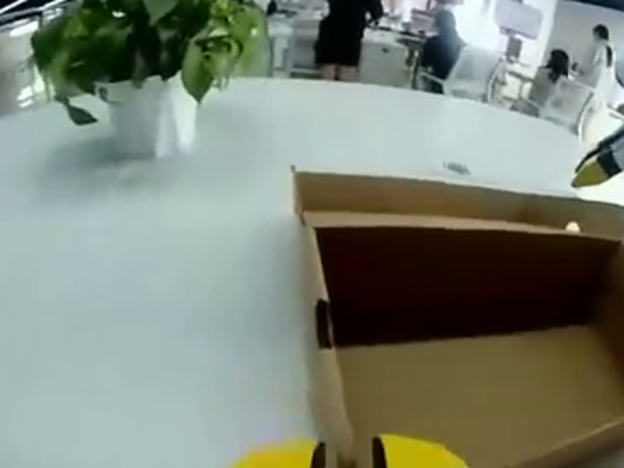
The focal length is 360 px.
**Is the spot at column 453, row 55 at less than 100cm from the camera?**
no

**At what distance from the camera does the spot at column 448, row 291 appear in cm? Round it. Use a full sentence.**
The range from the camera to the spot at column 448, row 291 is 25cm.

**The white bench at column 48, row 319 — depth in cm? Round it. Use a full sentence.**
The z-distance from the camera to the white bench at column 48, row 319 is 25cm.

**From where this photo was taken, how far away is the spot at column 587, row 259 in cm? Round it. Use a full sentence.**
Looking through the camera, the spot at column 587, row 259 is about 25cm away.

**distance from camera to the spot at column 209, row 456 in cm? Round it. Use a full sentence.**
From the look of it, the spot at column 209, row 456 is 18cm from the camera.

**Depth reading at the spot at column 561, row 216 in cm? Round it. Use a full sentence.**
The spot at column 561, row 216 appears at a camera distance of 34cm.

**Estimate the camera's range to the spot at column 439, row 14. [cm] Round it. Use a full sentence.**
Seen from the camera, the spot at column 439, row 14 lies at a depth of 263cm.

**Need depth of the spot at column 427, row 65 from the camera. [cm] Round it. Use a full sentence.**
The camera's distance to the spot at column 427, row 65 comes out to 255cm.

